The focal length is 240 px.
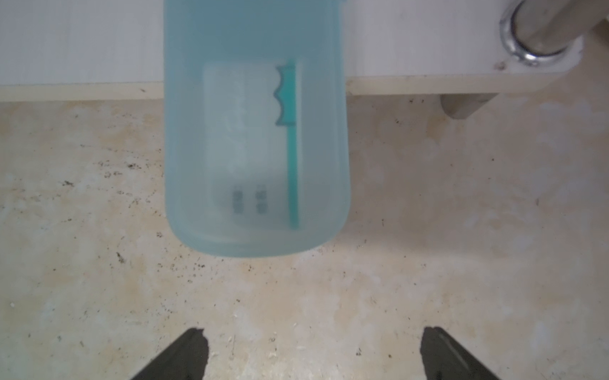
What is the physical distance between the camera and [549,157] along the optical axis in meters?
0.156

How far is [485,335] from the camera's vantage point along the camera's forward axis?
0.153 metres

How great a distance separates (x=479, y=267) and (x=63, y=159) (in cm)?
31.3

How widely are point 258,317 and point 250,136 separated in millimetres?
126

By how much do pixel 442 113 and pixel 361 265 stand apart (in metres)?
0.115

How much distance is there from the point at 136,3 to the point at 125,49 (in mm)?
22

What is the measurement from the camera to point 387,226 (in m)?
0.165

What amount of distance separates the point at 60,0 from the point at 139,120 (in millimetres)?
73

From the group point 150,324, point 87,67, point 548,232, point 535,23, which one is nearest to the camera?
point 535,23

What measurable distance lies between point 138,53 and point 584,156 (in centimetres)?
27.5

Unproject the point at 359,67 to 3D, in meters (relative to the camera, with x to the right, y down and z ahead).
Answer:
(0.025, -0.052, 0.109)

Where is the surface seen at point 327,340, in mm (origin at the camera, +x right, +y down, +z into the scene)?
(16, 96, 164)

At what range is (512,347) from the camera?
15.1 cm

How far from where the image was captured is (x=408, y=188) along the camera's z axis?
16.5 cm

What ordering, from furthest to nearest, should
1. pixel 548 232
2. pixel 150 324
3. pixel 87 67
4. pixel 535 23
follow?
pixel 150 324, pixel 548 232, pixel 87 67, pixel 535 23

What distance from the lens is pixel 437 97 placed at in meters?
0.167

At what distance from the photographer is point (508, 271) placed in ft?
0.507

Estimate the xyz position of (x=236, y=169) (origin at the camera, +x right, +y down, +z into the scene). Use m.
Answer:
(-0.027, -0.007, 0.097)

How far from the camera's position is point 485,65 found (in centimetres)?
10.3

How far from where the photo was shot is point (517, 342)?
0.495 ft

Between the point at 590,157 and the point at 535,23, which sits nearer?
the point at 535,23

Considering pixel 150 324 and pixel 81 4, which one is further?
pixel 150 324

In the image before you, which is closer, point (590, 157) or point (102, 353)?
point (590, 157)
